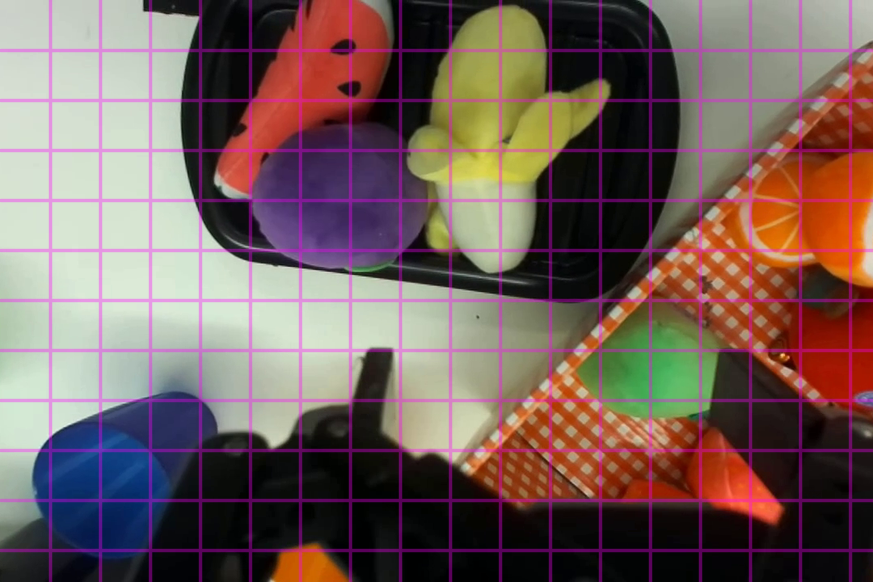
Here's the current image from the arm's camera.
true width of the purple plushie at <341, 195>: 82 millimeters.
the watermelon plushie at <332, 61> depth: 276 millimeters.
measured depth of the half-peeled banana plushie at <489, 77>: 271 millimeters.
